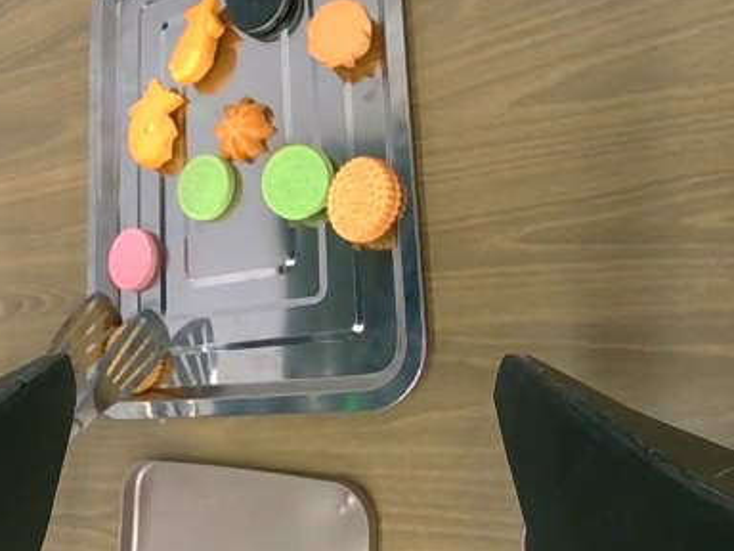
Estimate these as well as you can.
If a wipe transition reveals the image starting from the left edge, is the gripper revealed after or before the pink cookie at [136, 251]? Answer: after
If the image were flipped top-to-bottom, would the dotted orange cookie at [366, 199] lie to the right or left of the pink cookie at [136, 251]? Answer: right
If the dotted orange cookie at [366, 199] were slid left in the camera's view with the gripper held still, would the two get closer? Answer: yes
